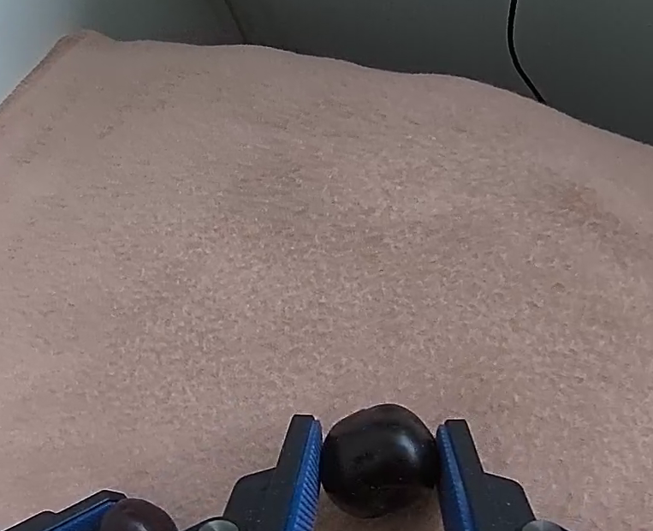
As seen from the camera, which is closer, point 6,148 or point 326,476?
point 326,476

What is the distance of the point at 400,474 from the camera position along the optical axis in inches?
4.22

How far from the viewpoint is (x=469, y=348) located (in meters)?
0.138

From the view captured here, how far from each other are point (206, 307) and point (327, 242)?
45 millimetres

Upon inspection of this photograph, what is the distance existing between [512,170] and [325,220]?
0.063m

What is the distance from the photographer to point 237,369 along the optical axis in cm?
15.5

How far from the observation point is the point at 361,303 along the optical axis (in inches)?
6.04

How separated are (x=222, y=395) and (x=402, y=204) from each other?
81mm

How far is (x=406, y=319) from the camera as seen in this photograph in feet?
0.483

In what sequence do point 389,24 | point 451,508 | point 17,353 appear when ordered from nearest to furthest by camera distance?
point 451,508 → point 17,353 → point 389,24

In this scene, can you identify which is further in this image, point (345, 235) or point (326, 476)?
point (345, 235)

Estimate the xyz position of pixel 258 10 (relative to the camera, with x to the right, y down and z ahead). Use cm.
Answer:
(-6.2, -22.0, 41.6)

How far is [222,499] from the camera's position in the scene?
0.449 feet

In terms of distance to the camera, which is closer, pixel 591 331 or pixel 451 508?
pixel 451 508

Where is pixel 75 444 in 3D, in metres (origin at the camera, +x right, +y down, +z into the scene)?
(-0.088, 0.060, 0.160)

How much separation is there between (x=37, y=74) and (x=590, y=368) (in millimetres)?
353

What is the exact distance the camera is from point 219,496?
0.138m

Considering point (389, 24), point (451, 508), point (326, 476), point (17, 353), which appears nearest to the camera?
point (451, 508)

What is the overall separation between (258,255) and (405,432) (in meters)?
0.085

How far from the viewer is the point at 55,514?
0.127m

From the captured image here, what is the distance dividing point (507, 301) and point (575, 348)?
0.076 feet

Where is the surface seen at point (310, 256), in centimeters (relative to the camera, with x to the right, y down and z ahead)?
(-0.5, -0.3, 16.6)

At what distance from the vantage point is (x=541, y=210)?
0.151 metres
